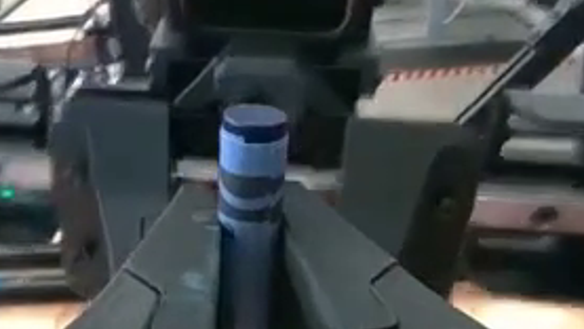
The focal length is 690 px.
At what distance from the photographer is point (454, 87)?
349.3cm

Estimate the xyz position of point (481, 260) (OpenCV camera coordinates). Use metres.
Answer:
(0.049, 0.025, 0.195)

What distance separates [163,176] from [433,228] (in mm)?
62

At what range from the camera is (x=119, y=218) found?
147mm

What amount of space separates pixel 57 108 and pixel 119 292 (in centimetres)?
9.9

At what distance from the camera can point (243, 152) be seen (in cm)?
8.5

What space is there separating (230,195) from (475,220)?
0.110 metres

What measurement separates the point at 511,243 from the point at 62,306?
18.74 inches

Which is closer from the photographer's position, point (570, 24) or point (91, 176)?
point (91, 176)

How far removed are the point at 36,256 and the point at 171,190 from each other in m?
0.523

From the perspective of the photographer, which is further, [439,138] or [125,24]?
[125,24]

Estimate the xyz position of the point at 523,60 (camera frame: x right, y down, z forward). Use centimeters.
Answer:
(17.2, -8.0, 54.8)

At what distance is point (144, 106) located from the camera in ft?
0.509

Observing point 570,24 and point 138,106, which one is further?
point 570,24

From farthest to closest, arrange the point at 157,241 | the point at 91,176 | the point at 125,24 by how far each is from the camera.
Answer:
the point at 125,24 → the point at 91,176 → the point at 157,241

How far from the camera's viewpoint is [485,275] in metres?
0.194

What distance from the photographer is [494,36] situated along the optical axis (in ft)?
13.595

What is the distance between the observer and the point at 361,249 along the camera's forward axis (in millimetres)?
83

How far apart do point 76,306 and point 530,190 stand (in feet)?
1.595

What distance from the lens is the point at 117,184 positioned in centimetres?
14.9

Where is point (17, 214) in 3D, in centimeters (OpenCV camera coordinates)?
(-8.0, 1.5, 19.2)

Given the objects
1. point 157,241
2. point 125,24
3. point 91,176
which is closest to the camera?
point 157,241

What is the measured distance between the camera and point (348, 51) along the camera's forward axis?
0.181 meters
